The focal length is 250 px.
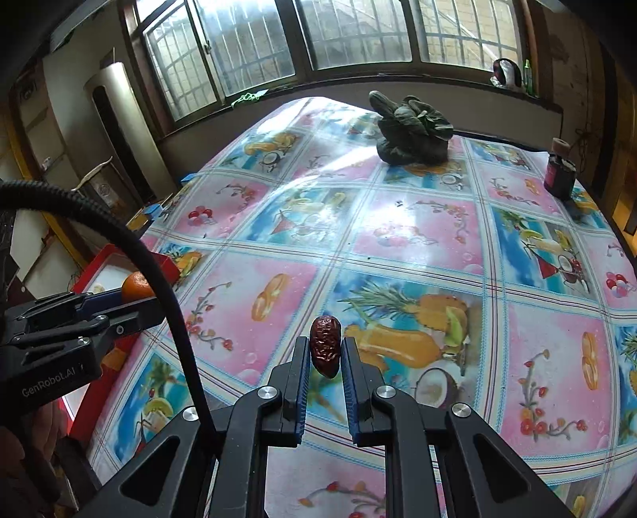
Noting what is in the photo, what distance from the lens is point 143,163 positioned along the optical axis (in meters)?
1.323

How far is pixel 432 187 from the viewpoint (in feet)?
0.946

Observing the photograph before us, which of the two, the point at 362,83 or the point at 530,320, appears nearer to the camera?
the point at 530,320

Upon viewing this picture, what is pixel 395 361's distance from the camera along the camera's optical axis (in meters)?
0.160

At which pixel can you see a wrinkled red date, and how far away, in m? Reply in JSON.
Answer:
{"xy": [325, 346], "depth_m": 0.121}

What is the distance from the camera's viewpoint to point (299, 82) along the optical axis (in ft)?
3.481

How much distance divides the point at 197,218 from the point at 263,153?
0.552 feet

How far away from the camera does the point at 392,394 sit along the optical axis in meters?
0.076

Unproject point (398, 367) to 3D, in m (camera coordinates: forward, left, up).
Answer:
(0.157, -0.053, -0.058)

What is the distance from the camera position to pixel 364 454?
0.123 m

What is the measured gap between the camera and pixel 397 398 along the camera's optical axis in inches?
2.92

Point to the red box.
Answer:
(106,256)

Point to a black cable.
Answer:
[131,256]

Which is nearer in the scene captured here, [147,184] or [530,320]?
[530,320]

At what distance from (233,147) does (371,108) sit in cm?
92.4

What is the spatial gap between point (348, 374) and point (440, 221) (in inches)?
8.52

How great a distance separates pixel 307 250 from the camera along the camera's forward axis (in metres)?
0.252

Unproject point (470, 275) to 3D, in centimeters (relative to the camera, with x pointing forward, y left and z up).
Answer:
(18.9, -13.3, 0.7)

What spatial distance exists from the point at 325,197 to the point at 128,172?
190.6 cm

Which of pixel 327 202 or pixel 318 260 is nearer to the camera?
pixel 318 260
